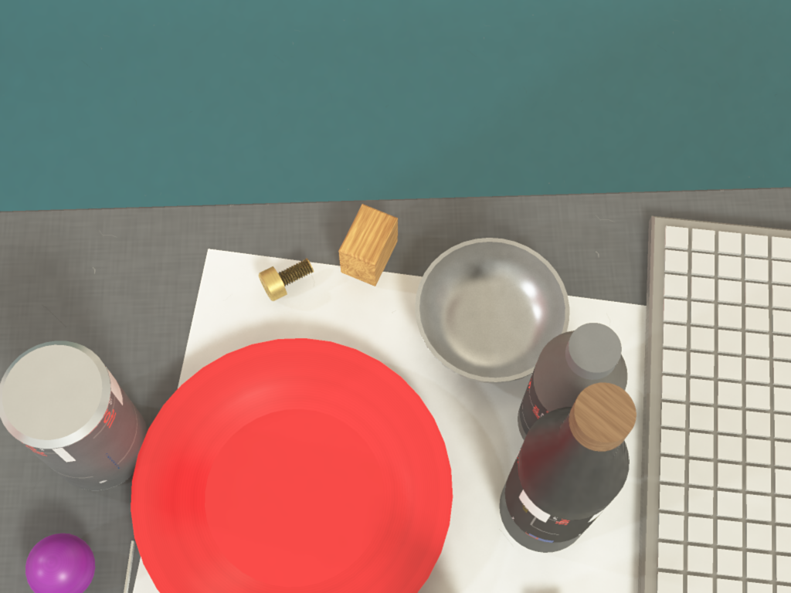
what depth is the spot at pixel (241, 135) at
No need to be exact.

The distance from the camera to the spot at pixel (241, 135) is 169 cm.

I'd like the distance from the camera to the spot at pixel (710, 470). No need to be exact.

Relative to the camera, the spot at pixel (710, 470) sits at a depth of 76 cm.

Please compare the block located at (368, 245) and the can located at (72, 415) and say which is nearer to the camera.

Of the block located at (368, 245) and the can located at (72, 415), nearest the camera position is the can.

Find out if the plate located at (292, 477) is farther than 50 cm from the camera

Yes.

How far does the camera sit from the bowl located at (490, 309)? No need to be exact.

The distance from the camera to the bowl located at (490, 309) comes out to 81 cm.

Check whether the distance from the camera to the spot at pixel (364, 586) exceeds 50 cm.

Yes.

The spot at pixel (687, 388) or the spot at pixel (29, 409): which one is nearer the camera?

Looking at the spot at pixel (687, 388) and the spot at pixel (29, 409), the camera sits closer to the spot at pixel (29, 409).

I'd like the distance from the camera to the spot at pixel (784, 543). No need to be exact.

The camera is separated from the spot at pixel (784, 543) by 74 cm.

